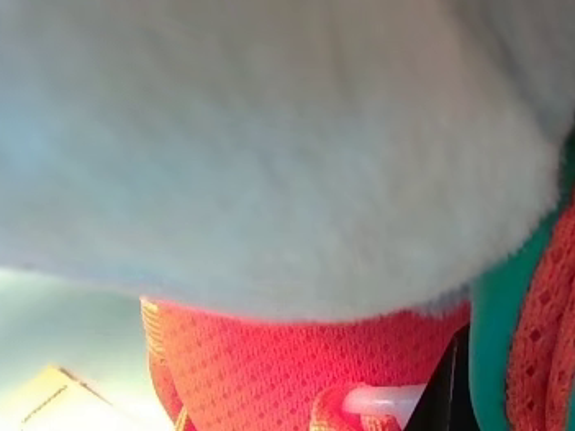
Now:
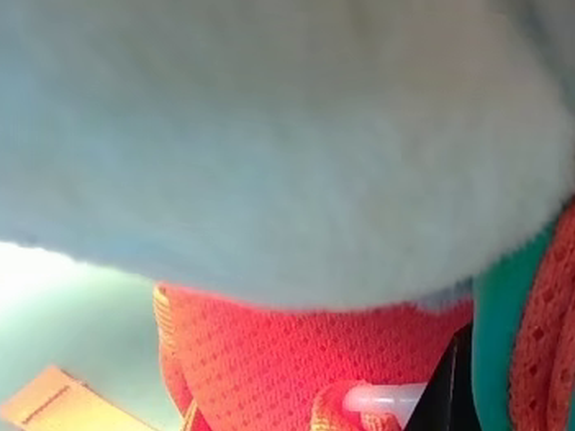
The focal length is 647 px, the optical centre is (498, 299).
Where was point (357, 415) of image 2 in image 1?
[357, 417]
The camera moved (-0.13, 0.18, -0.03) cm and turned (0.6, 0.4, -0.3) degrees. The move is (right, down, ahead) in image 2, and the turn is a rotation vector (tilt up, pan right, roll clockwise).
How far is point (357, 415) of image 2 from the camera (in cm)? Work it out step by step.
Same point in image 1: (357, 417)
Lens distortion: small
Without the rotation = (357, 417) rotated by (-0.6, -0.4, 0.3) degrees = (351, 423)
Shift in y = 423 − 415 = 8 px, too small to triangulate
Depth by eye ≈ 12.6 cm
